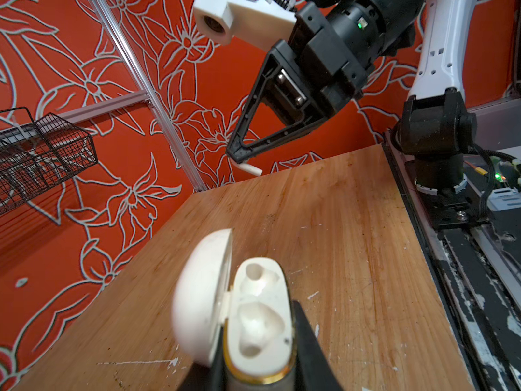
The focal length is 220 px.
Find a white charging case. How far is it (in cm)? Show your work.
Location: (251, 308)
Edge pixels: (177, 281), (293, 327)
Size in pixels = √((293 - 177)² + (327 - 281)²) = 125 px
Physical size ≈ 3.8 cm
Distance from the camera = focal length × physical size / size in pixels = 220 × 3.8 / 125 = 6.7 cm
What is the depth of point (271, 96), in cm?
20.4
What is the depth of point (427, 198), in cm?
36.2
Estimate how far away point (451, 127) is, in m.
0.293
